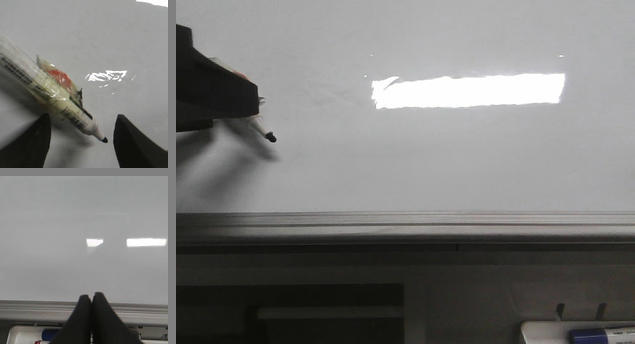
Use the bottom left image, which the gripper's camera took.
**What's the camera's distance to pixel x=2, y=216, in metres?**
about 0.213 metres

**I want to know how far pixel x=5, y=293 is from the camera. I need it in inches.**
about 8.8 inches

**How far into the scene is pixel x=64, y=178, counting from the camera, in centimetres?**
about 20.1 centimetres

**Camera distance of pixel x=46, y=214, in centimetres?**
about 20.8 centimetres

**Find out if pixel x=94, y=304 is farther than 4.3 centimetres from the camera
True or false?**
true

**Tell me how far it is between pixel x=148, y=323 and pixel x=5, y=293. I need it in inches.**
about 5.4 inches

